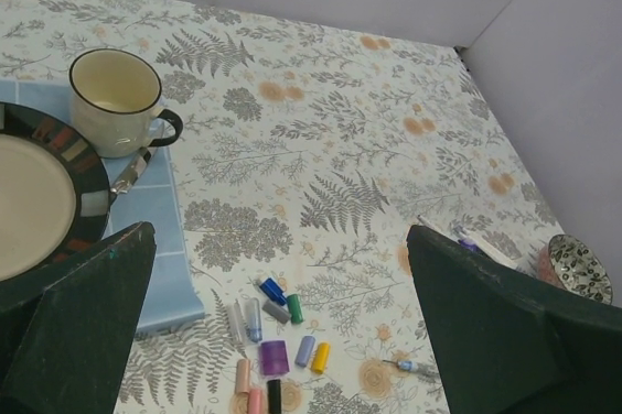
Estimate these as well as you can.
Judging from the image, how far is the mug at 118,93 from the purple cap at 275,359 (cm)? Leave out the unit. 33.4
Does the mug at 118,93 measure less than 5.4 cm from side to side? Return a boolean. False
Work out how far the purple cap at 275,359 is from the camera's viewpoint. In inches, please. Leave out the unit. 16.8
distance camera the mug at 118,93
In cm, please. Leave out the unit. 48.6
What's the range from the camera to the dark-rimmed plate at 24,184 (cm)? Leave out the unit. 42.1
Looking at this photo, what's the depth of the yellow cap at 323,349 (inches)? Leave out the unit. 18.0
